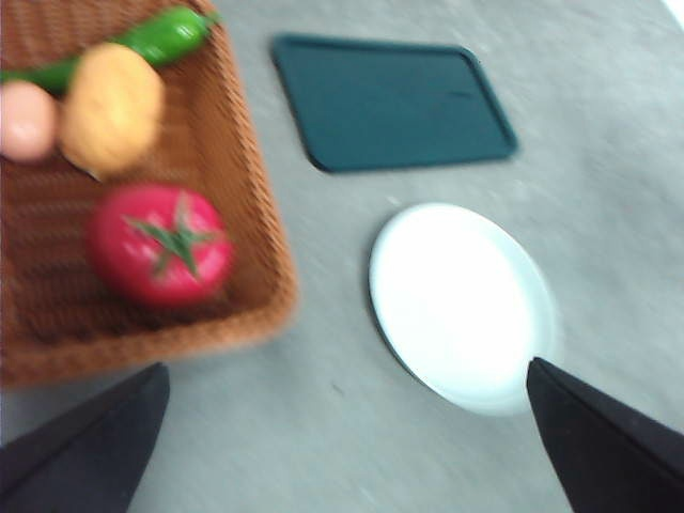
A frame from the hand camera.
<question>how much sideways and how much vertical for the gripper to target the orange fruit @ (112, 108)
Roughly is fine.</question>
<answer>left: 155 millimeters, up: 51 millimeters</answer>
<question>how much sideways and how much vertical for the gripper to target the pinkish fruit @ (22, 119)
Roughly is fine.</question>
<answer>left: 213 millimeters, up: 44 millimeters</answer>
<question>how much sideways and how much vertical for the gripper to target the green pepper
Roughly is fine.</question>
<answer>left: 145 millimeters, up: 100 millimeters</answer>
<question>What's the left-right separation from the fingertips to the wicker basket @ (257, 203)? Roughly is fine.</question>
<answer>left: 66 millimeters</answer>
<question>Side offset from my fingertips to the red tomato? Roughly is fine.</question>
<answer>left: 111 millimeters</answer>
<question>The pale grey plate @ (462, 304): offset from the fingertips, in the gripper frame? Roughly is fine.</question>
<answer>right: 101 millimeters, down: 124 millimeters, forward: 294 millimeters</answer>
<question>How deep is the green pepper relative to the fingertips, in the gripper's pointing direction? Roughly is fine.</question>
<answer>304 millimeters</answer>
